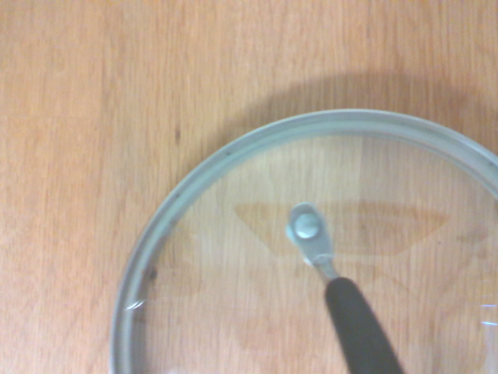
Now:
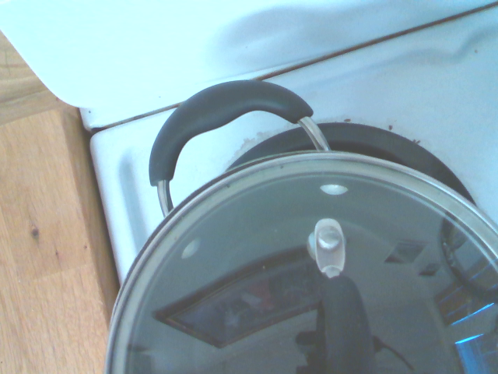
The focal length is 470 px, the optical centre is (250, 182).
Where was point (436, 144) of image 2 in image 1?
out of view
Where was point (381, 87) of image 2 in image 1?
out of view
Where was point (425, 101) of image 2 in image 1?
out of view
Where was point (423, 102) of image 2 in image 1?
out of view
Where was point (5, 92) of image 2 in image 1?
out of view
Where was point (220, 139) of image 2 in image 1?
out of view
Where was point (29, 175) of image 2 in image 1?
out of view
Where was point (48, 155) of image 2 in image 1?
out of view
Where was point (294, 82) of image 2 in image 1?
out of view
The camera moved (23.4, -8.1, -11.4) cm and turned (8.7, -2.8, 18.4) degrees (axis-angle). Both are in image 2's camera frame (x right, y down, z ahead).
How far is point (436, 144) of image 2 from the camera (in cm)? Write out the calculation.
Same point in image 1: out of view, so can't triangulate
Depth by eye ≈ 31.6 cm
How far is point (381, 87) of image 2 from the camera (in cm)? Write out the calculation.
Same point in image 1: out of view, so can't triangulate
Depth by eye ≈ 32.4 cm
